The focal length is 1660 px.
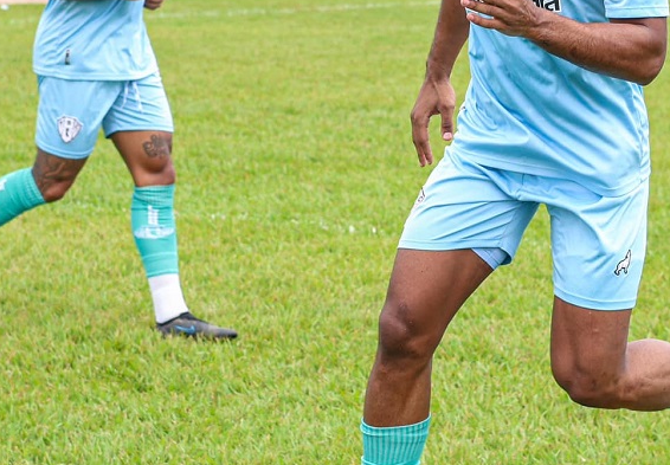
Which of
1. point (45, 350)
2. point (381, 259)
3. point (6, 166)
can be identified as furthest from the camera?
point (6, 166)

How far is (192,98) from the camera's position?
12.5 m

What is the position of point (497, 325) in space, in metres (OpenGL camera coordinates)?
(0.61, -0.35, -6.29)

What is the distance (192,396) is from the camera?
5.43 m

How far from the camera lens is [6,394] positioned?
5423mm

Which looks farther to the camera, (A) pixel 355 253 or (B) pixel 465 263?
(A) pixel 355 253

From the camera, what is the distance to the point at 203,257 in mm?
7400

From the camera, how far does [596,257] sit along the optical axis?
3.87 m

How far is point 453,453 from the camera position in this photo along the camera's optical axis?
16.1 feet

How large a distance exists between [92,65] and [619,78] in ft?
9.63

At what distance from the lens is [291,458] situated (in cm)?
483

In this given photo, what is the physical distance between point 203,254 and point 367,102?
5212mm

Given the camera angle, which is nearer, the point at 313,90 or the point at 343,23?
the point at 313,90

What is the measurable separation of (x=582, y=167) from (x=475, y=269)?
13.5 inches

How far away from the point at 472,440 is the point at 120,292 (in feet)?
7.32

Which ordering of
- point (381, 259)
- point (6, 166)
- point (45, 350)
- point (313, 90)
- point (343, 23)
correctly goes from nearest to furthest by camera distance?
1. point (45, 350)
2. point (381, 259)
3. point (6, 166)
4. point (313, 90)
5. point (343, 23)

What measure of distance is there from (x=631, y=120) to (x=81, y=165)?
2.91m

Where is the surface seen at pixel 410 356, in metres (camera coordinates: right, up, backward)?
(0.17, -0.28, -3.80)

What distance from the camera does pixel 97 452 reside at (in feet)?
16.0

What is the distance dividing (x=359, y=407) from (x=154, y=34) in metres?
12.7

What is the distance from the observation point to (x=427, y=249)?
152 inches

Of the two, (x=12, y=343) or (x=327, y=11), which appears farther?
(x=327, y=11)

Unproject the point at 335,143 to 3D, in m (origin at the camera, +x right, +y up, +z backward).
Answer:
(0.00, 0.56, -10.52)
